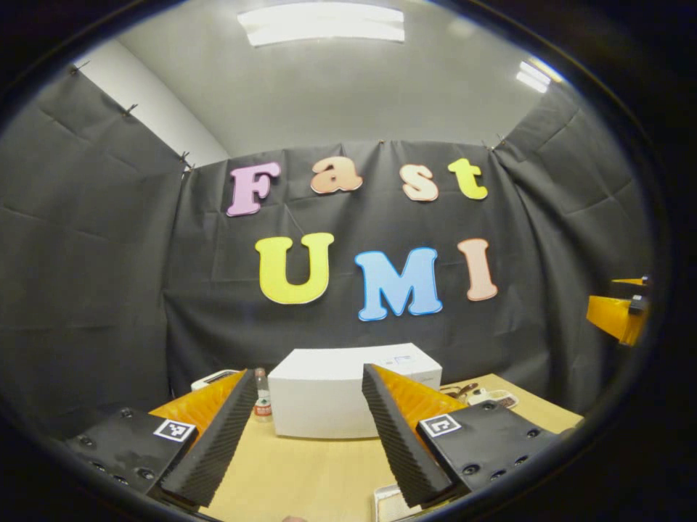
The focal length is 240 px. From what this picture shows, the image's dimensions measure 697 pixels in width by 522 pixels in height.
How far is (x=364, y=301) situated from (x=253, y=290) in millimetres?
468

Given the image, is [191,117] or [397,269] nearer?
[397,269]

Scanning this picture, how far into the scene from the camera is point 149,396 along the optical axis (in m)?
0.543

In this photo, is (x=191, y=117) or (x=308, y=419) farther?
(x=191, y=117)

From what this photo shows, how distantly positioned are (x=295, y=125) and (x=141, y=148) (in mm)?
1934

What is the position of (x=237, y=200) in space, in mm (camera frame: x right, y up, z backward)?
(-572, 369, -1078)

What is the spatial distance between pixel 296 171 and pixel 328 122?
166.8cm

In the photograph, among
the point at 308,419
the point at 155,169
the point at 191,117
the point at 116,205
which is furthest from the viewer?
the point at 191,117

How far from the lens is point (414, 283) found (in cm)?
95.9

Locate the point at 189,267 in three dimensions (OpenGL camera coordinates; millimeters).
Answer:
(-745, -35, -908)

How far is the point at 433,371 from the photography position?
19.00 inches

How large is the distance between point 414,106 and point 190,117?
243.6 centimetres

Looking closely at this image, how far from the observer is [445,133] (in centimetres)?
215.6

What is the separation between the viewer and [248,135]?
226.3cm

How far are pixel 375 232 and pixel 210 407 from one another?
0.994 meters

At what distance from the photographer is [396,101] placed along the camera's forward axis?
1.872 meters

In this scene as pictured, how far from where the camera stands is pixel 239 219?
3.402 ft

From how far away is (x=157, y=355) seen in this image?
69.1 cm

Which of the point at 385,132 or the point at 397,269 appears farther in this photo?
the point at 385,132

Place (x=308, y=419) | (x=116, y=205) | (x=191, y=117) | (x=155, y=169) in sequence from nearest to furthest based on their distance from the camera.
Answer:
(x=308, y=419) < (x=116, y=205) < (x=155, y=169) < (x=191, y=117)

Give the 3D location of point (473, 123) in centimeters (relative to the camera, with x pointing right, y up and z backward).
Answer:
(151.2, 171.4, -188.2)

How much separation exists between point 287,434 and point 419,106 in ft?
9.741

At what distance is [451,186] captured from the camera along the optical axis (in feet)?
3.703
